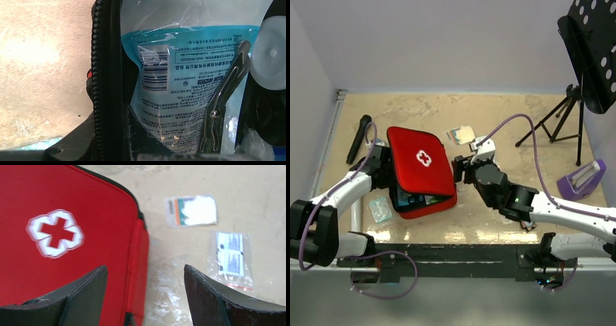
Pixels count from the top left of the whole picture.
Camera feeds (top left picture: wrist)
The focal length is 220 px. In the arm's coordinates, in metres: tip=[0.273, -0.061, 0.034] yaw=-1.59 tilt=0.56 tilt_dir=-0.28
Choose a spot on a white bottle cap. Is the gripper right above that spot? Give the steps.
White bottle cap: pixel (278, 60)
Spot straight below the gripper: (116, 106)
Gap right in the image: about 0.108 m
Gap up in the image: about 0.032 m
Image right, in the arm's axes = (cos(yaw), sin(yaw)) = (cos(-1.59), sin(-1.59)) = (-0.019, -1.000)
Image up, in the arm's axes = (-sin(yaw), cos(yaw)) = (1.000, -0.019)
Move = gap right * image right + gap up * image up = 0.108 * (-0.019, -1.000) + 0.032 * (1.000, -0.019) = (0.030, -0.109) m
New position = tip + move = (0.273, -0.061) + (0.030, -0.109) = (0.303, -0.170) m
Distance to move = sqrt(0.030^2 + (-0.109)^2) = 0.113 m
Lined up (within 0.02 m)? 0.113 >= 0.02, so no
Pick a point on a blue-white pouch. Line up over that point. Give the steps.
Blue-white pouch: pixel (185, 80)
Spot straight below the gripper: (116, 106)
Gap right in the image: about 0.046 m
Gap up in the image: about 0.019 m
Image right, in the arm's axes = (cos(yaw), sin(yaw)) = (cos(-1.59), sin(-1.59)) = (-0.019, -1.000)
Image up, in the arm's axes = (-sin(yaw), cos(yaw)) = (1.000, -0.019)
Move = gap right * image right + gap up * image up = 0.046 * (-0.019, -1.000) + 0.019 * (1.000, -0.019) = (0.018, -0.046) m
New position = tip + move = (0.273, -0.061) + (0.018, -0.046) = (0.291, -0.107) m
Distance to move = sqrt(0.018^2 + (-0.046)^2) = 0.049 m
Lined up already (within 0.02 m)? 0.049 >= 0.02, so no
